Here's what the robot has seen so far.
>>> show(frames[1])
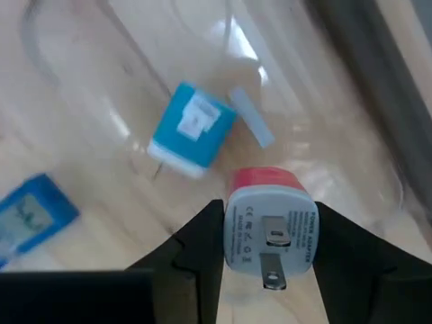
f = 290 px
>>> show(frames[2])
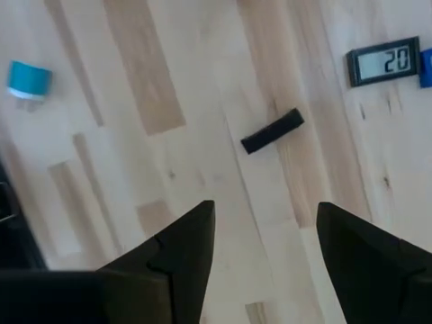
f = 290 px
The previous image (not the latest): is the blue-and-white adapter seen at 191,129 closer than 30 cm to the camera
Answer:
yes
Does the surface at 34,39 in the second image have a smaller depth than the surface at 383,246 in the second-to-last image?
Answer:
no
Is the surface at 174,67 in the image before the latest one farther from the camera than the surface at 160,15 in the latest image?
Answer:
no
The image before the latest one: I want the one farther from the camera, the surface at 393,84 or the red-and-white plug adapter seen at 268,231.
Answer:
surface at 393,84
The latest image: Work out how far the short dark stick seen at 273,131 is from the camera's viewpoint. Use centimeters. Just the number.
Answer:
27.4
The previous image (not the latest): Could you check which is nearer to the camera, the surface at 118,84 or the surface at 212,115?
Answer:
surface at 212,115
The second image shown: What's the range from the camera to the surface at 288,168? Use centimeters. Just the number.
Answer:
31.1
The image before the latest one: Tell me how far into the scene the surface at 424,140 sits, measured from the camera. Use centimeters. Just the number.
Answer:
16.4
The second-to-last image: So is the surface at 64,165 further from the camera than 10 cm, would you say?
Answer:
yes
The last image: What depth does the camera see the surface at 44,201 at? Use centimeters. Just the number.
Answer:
37.4
